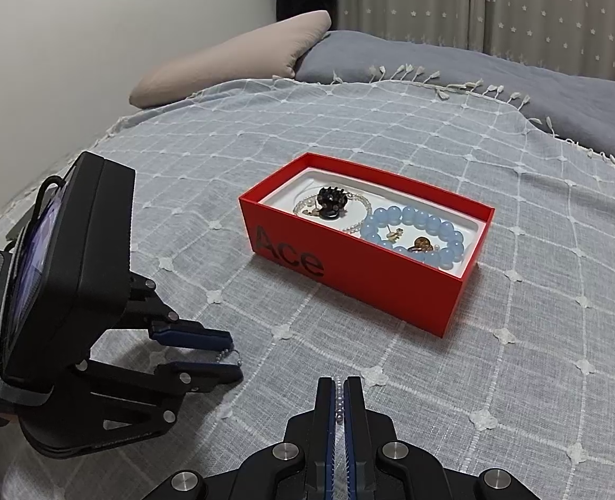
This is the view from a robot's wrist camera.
estimated 3D distance, point column 215, row 227 to point column 356, row 178 - 15.0 cm
point column 356, row 178 z-depth - 28.8 cm
spatial distance point column 72, row 431 to point column 497, row 280 - 30.0 cm
measured depth of point column 263, row 443 - 16.4 cm
distance from camera to point column 528, row 387 - 16.2 cm
camera range to point column 72, row 431 - 9.8 cm
point column 218, row 332 distance to camera - 20.9 cm
